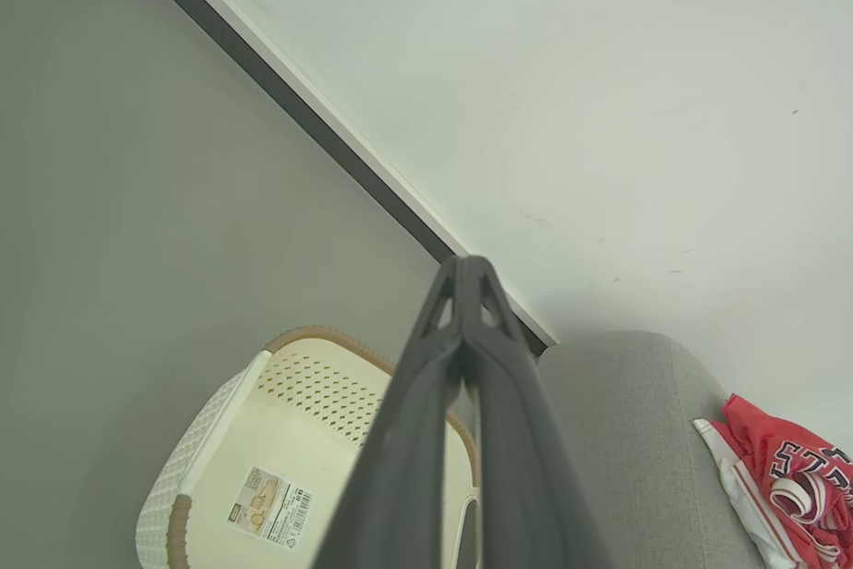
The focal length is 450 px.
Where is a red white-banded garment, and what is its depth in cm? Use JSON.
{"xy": [805, 498], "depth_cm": 45.4}
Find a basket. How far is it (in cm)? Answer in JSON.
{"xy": [241, 500], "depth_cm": 44.9}
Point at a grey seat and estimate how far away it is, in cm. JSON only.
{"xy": [628, 385], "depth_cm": 63.4}
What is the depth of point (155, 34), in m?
0.56
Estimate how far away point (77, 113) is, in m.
0.46
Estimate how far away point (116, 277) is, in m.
0.43
